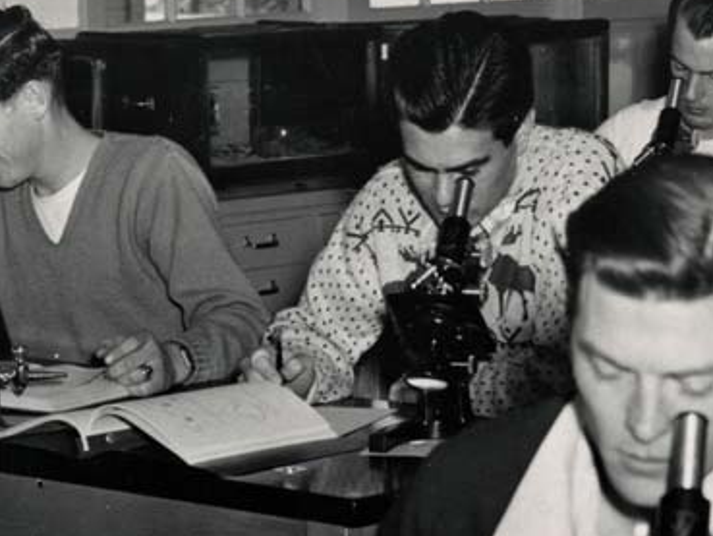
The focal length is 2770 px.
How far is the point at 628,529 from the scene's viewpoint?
2347 mm

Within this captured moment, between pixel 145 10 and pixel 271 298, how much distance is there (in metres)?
1.06

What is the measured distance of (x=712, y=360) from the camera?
7.27 ft

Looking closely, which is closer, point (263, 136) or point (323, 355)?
point (323, 355)

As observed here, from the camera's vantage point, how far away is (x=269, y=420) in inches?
148

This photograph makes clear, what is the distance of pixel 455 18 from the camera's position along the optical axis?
4.16m

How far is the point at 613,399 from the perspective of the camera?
225 centimetres

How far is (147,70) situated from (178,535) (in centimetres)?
323

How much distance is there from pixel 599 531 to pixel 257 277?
4.53m

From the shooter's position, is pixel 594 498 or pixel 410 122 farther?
pixel 410 122

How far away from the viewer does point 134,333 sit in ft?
14.7

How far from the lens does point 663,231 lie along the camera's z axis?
2196 mm

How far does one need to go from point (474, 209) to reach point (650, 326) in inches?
83.7

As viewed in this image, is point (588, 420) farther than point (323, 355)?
No

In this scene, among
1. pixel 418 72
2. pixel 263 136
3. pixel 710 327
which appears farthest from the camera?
pixel 263 136

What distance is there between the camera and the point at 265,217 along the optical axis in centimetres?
690

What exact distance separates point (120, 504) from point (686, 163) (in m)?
1.56

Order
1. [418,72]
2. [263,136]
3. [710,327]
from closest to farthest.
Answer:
[710,327], [418,72], [263,136]

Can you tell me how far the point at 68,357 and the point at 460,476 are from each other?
2.11 metres

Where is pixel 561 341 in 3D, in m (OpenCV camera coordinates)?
(0.32, 0.11, 4.35)

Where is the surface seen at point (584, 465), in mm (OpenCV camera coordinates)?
(193, 167, 2371)

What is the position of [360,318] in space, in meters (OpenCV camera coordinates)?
(0.01, 0.08, 4.39)

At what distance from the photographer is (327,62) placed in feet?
23.2
